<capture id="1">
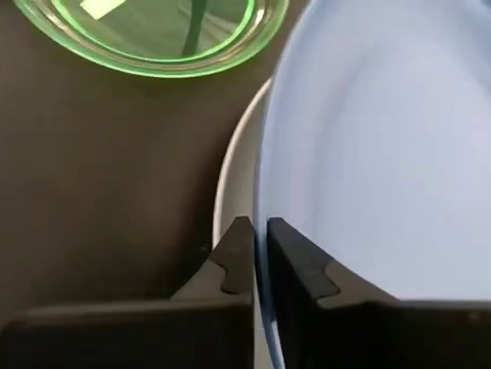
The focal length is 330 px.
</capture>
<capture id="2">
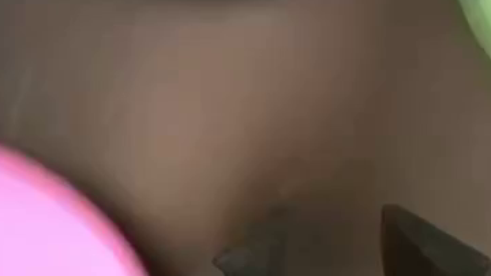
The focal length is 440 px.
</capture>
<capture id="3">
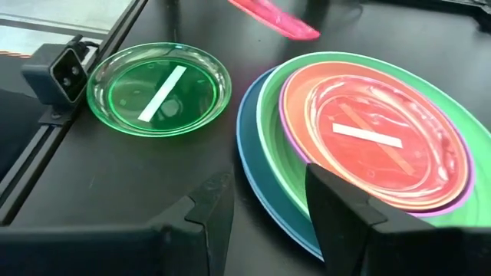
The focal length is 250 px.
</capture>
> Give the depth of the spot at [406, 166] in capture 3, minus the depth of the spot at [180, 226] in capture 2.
0.042 meters
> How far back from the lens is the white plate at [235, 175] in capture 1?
0.166 meters
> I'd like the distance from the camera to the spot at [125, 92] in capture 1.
0.161 meters
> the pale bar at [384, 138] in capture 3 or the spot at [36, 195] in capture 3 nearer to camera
the spot at [36, 195] in capture 3
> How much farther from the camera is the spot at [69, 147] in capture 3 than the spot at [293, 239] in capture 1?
0.139 meters
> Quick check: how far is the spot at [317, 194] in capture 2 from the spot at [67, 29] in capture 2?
0.129 meters
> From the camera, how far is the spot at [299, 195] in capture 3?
0.189 meters
